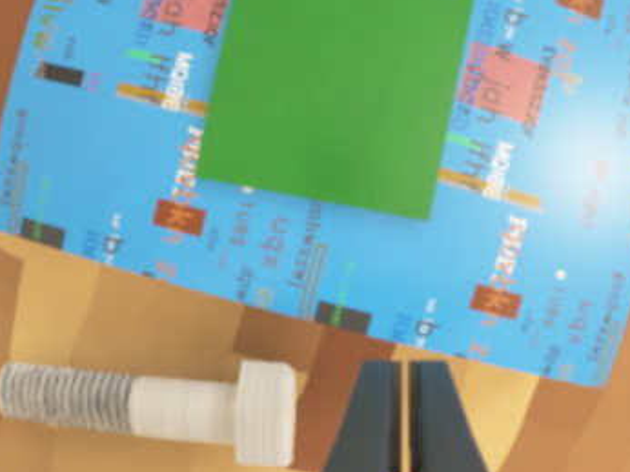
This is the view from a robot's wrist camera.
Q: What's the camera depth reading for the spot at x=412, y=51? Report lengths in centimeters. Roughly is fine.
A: 15 cm.
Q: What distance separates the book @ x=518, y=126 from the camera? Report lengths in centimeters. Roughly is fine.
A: 15 cm.
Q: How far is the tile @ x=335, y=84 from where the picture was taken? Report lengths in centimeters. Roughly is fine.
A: 15 cm.
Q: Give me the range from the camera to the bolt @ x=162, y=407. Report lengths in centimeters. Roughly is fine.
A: 17 cm.
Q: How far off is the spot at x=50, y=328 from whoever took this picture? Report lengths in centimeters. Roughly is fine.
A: 19 cm.
